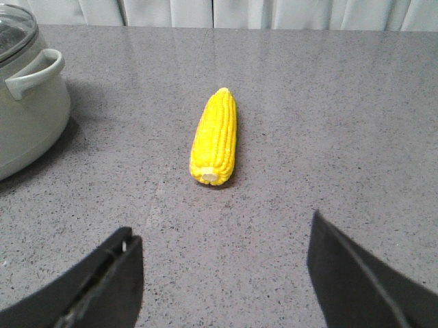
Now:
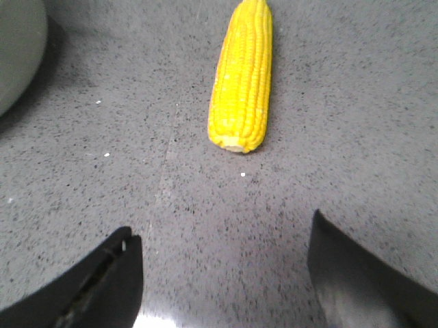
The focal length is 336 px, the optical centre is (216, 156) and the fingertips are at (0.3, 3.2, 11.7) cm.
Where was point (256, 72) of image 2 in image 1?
[225, 128]
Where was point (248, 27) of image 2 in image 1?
[218, 104]
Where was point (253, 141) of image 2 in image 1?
[224, 170]
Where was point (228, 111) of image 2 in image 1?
[204, 148]
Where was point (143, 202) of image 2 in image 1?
[135, 224]
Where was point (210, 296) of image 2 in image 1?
[191, 290]
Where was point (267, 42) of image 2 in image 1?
[232, 113]
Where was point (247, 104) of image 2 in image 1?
[218, 145]
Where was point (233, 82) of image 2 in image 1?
[208, 133]
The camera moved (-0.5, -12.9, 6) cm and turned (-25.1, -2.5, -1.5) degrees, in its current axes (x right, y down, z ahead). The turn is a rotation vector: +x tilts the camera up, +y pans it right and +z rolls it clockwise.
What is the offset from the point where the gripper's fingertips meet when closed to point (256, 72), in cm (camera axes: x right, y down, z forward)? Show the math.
Same point in image 1: (225, 128)
Lens distortion: small
Without the rotation = (225, 128) rotated by (25.1, 2.5, 1.5) degrees = (245, -37)
Shift in y = -37 - 72 = -109 px
Pixels from centre = -37 - 156 = -193 px
Depth = (focal length · move down - pixels from centre · move ahead) / shift = (336 · (-12.9) - (-193) · 6) / (-109) = (-4334.4 - (-1158)) / (-109) = -3176.4 / (-109) = 29.1 cm
Right of the camera = (x - centre x) · depth / focal length = (256 - 216) · 29.1 / 336 = 3.5 cm
Down from the camera = (y - centre y) · depth / focal length = (72 - 156) · 29.1 / 336 = -7.3 cm
From the fingertips = (right, down, depth) - fingertips = (3.5, -7.3, 29.1) - (0.3, 3.2, 11.7) = (3.2, -10.5, 17.4) cm
Between the fingers? no
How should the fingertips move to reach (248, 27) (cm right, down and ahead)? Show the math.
Same point in image 1: (218, 104)
Lens distortion: small
Without the rotation = (218, 104) rotated by (25.1, 2.5, 1.5) degrees = (239, -70)
Shift in y = -70 - 27 = -97 px
Pixels from centre = -70 - 156 = -226 px
Depth = (focal length · move down - pixels from centre · move ahead) / shift = (336 · (-12.9) - (-226) · 6) / (-97) = (-4334.4 - (-1356)) / (-97) = -2978.4 / (-97) = 30.7 cm
Right of the camera ≈ 2.8 cm
Down from the camera ≈ -11.6 cm
From the fingertips = (right, down, depth) - fingertips = (2.8, -11.6, 30.7) - (0.3, 3.2, 11.7) = (2.5, -14.8, 19.0) cm
Between the fingers? no
